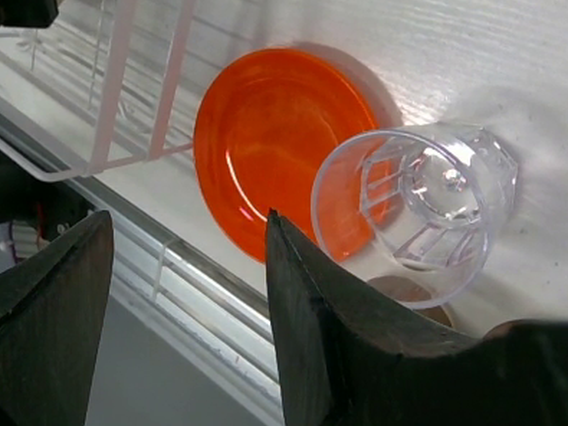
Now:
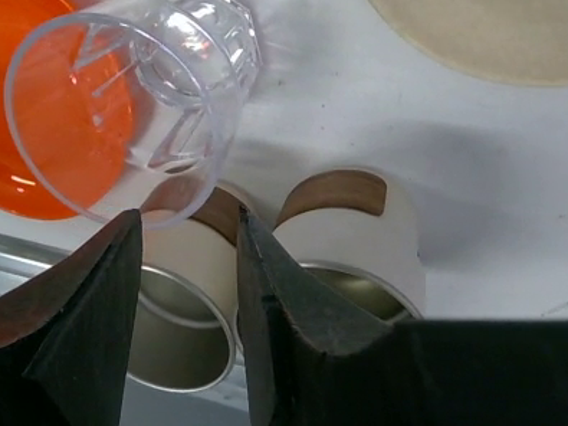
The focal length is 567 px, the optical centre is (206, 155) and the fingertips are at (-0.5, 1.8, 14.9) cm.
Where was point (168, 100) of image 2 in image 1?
[415, 209]
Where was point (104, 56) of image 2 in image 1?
[384, 161]
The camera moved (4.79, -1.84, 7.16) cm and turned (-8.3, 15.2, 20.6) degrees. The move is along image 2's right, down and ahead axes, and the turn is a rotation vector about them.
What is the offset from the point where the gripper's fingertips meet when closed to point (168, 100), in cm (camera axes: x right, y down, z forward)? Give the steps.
Match in image 1: (415, 209)
Lens distortion: small
Corrected for the turn = (415, 209) rotated by (8.3, -15.2, -20.6) degrees = (250, 80)
Shift in x = 250 - 168 = 82 px
Pixels from centre = 250 - 206 = 44 px
Depth = (focal length · move right - pixels from centre · move ahead) / shift = (567 · 4.79 - 44 · 7.16) / 82 = (2715.93 - 315.04) / 82 = 2400.89 / 82 = 29.3 cm
Right of the camera = (x - centre x) · depth / focal length = (168 - 206) · 29.3 / 567 = -2.0 cm
Down from the camera = (y - centre y) · depth / focal length = (100 - 155) · 29.3 / 567 = -2.8 cm
Offset = (right, down, depth) - fingertips = (-2.0, -2.8, 29.3) - (-0.5, 1.8, 14.9) = (-1.5, -4.6, 14.4) cm
Between the fingers? no
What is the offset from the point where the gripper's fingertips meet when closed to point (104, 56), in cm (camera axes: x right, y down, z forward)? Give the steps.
Match in image 1: (384, 161)
Lens distortion: small
Corrected for the turn = (384, 161) rotated by (8.3, -15.2, -20.6) degrees = (209, 46)
Shift in x = 209 - 104 = 105 px
Pixels from centre = 209 - 206 = 3 px
Depth = (focal length · move right - pixels from centre · move ahead) / shift = (567 · 4.79 - 3 · 7.16) / 105 = (2715.93 - 21.48) / 105 = 2694.45 / 105 = 25.7 cm
Right of the camera = (x - centre x) · depth / focal length = (104 - 206) · 25.7 / 567 = -4.6 cm
Down from the camera = (y - centre y) · depth / focal length = (56 - 155) · 25.7 / 567 = -4.5 cm
Offset = (right, down, depth) - fingertips = (-4.6, -4.5, 25.7) - (-0.5, 1.8, 14.9) = (-4.1, -6.3, 10.8) cm
Between the fingers? no
